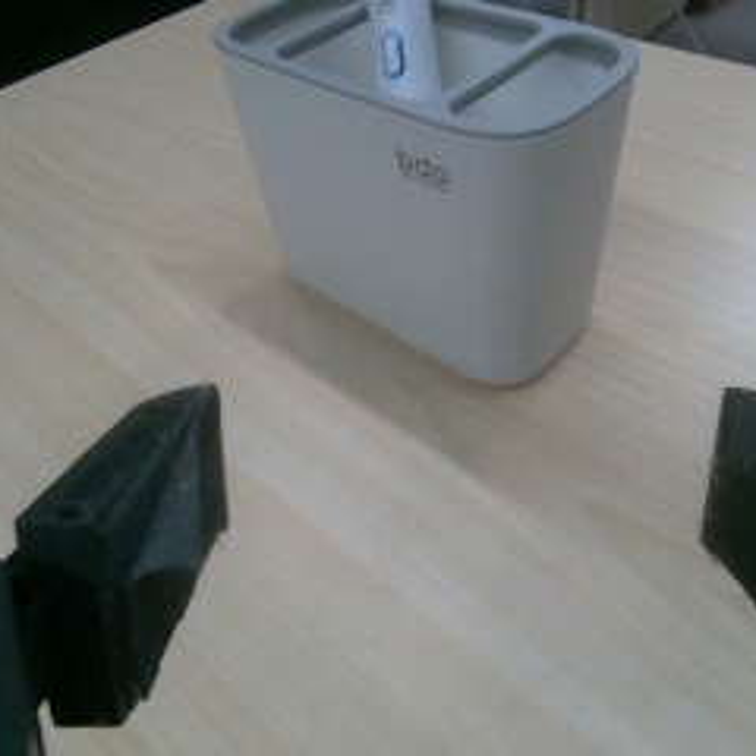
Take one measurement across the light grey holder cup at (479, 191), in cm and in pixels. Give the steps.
True span: about 13.8 cm
Edge pixels: (250, 148), (606, 216)
Span in pixels = sqrt((606 - 250)^2 + (216 - 148)^2) = 362 px
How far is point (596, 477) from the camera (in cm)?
24.3
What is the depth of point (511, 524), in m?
0.23
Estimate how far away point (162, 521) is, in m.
0.08
